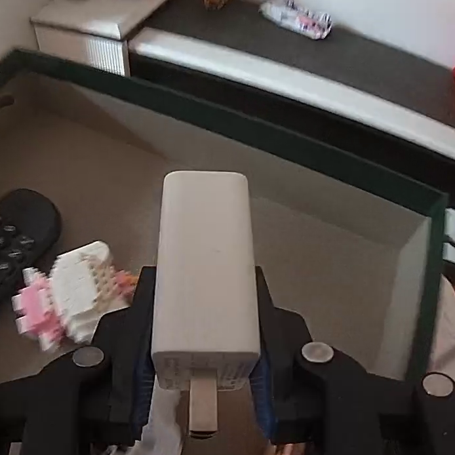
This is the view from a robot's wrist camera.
would the white charger at (204,332) be more than 5 centimeters across
Answer: No.
Estimate depth: the white charger at (204,332).
Answer: Around 7.8 centimeters.
